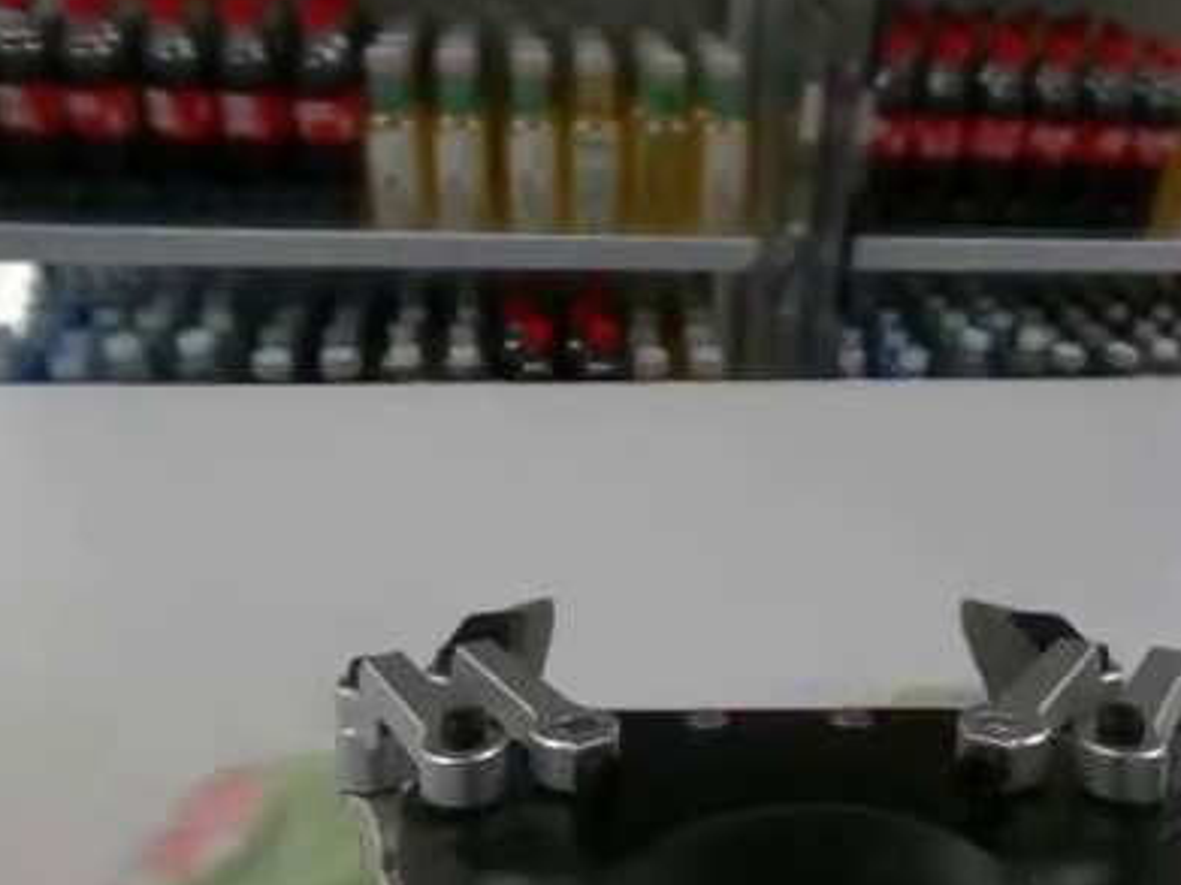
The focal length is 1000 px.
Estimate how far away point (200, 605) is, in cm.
41.2
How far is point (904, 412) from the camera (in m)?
0.615
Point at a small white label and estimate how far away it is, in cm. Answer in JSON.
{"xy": [593, 140], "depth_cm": 108.9}
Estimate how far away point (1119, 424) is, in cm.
62.0
